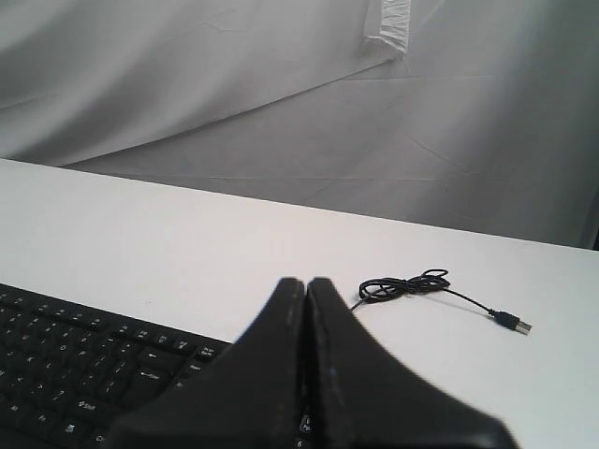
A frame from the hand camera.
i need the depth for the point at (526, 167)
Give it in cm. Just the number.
104.1
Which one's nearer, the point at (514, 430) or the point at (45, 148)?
point at (514, 430)
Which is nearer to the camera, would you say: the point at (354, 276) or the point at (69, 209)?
point at (354, 276)
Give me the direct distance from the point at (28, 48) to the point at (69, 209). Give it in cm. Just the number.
73.7
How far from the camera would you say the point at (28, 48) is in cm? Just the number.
118.2
